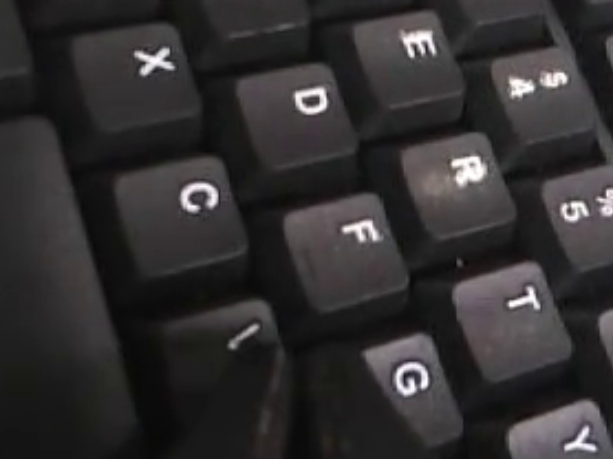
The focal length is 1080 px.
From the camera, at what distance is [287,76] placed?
14.3cm

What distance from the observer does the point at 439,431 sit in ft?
0.439

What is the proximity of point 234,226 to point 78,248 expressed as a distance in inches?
0.76

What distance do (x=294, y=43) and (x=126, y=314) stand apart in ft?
0.145

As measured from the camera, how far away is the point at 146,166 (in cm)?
13.3

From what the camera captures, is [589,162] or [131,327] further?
[589,162]

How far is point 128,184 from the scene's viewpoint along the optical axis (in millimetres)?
130

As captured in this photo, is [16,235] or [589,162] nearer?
[16,235]

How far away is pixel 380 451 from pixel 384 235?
5.1cm

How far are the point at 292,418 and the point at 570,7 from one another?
0.092 meters

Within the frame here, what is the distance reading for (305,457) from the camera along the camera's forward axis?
102 mm

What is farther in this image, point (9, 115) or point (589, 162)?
point (589, 162)

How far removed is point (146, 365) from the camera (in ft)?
0.412

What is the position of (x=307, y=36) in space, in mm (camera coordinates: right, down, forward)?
(0, -26, 148)

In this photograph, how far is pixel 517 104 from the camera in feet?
0.505

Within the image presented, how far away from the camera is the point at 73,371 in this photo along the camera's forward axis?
4.81 inches

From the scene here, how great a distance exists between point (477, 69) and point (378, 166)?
2.3 cm

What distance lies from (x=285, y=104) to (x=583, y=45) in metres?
0.052

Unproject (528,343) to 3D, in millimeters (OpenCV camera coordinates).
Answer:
(29, 15, 142)

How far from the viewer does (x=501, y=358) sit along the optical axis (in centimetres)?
14.0

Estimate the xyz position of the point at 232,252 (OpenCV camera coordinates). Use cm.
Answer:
(-0.9, 0.3, 13.2)
